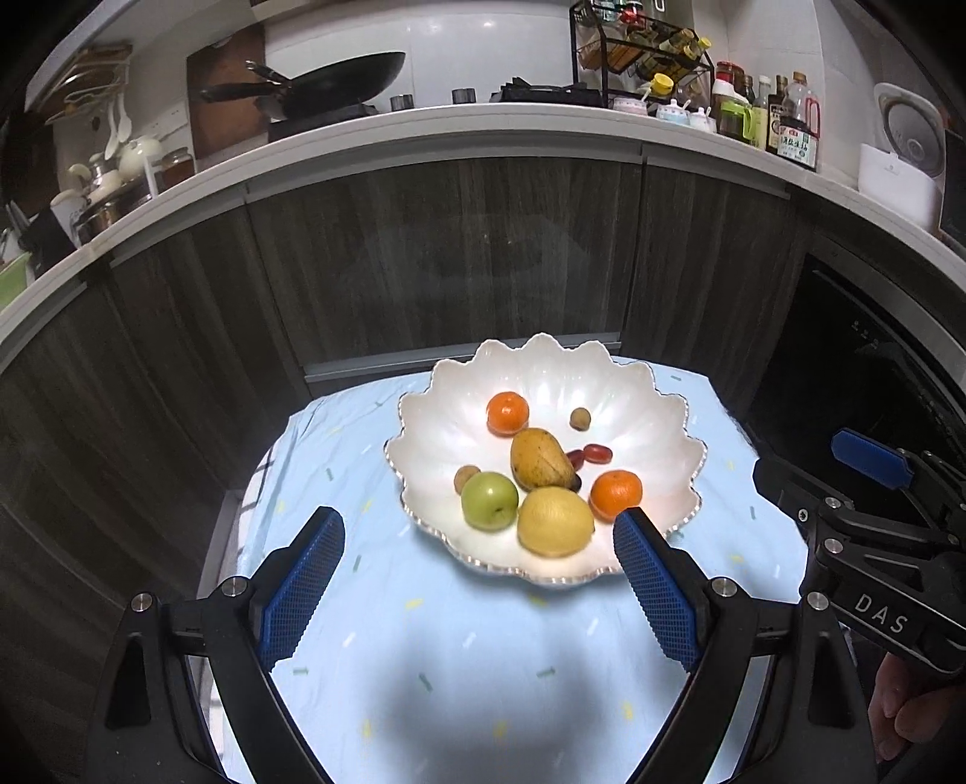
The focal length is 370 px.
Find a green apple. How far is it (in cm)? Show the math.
Location: (491, 499)
Edges: (489, 471), (489, 531)
Apparent span = 531 - 471 = 60 px
Real span ~ 5.0 cm
Distance from the camera = focal length * real span / apparent span = 370 * 5.0 / 60 = 30.8 cm
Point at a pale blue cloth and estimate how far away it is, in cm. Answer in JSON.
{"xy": [427, 670], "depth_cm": 22.5}
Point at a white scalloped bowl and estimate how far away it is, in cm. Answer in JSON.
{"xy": [635, 420], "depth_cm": 36.6}
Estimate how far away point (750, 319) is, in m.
0.614
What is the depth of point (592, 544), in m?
0.289
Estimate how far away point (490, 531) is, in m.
0.305
